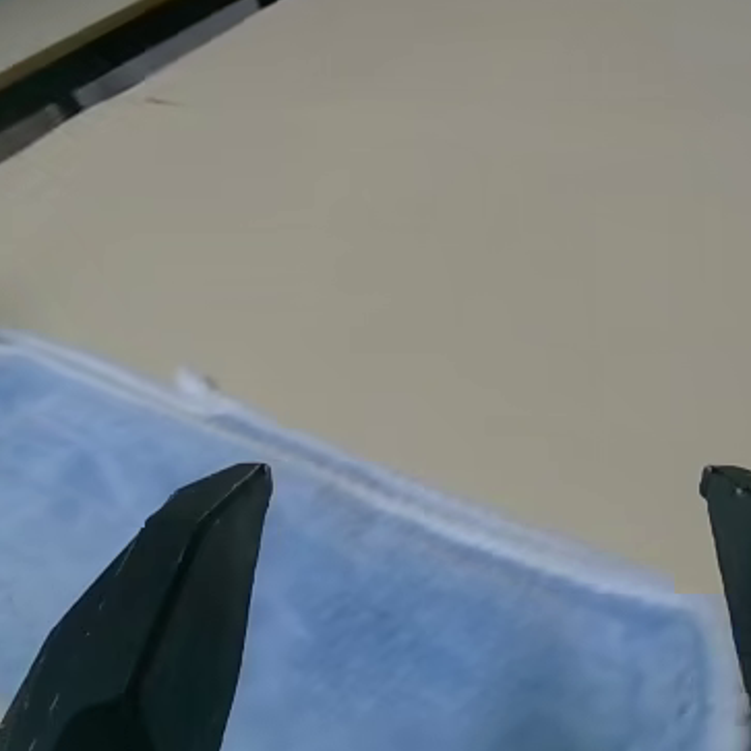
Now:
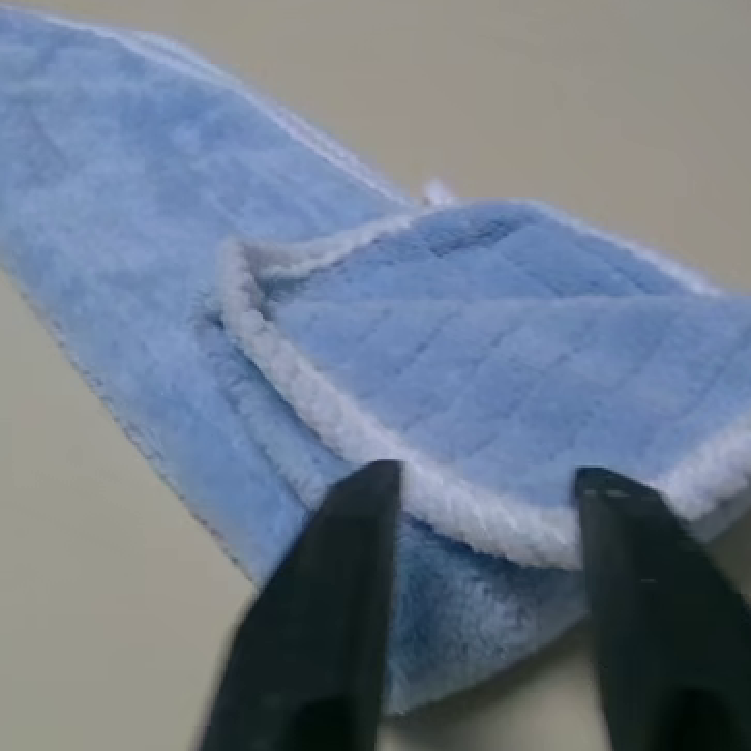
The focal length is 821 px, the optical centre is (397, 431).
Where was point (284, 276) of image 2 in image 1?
hidden
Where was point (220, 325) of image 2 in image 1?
hidden
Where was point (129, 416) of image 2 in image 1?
out of view
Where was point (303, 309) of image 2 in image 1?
hidden
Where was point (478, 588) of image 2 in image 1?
out of view
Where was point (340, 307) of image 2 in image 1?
hidden
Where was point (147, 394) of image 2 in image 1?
out of view
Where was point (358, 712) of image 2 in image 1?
on the gripper
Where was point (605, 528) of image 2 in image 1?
on the gripper
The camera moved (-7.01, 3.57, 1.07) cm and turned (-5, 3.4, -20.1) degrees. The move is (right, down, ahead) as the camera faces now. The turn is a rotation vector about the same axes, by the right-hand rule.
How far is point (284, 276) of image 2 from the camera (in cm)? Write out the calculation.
Match in image 1: hidden, so can't triangulate
Depth: about 17.7 cm
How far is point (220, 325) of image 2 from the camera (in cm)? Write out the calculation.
Match in image 1: hidden, so can't triangulate
Depth: about 16.7 cm
